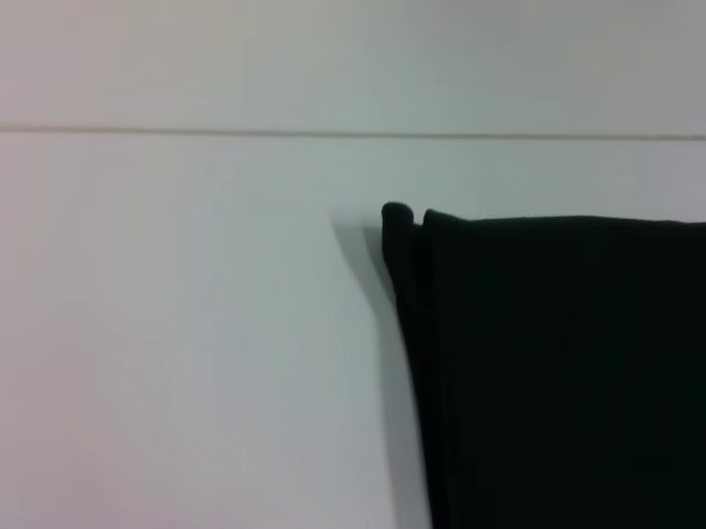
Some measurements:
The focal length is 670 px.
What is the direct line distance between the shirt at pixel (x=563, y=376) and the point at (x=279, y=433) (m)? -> About 0.124 m
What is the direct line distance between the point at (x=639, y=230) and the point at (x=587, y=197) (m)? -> About 0.043 m
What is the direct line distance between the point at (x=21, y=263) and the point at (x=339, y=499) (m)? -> About 0.156 m
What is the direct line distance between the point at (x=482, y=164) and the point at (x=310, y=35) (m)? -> About 0.133 m
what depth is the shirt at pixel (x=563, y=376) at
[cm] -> About 29.0 cm
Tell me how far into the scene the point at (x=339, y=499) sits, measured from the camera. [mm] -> About 249 mm
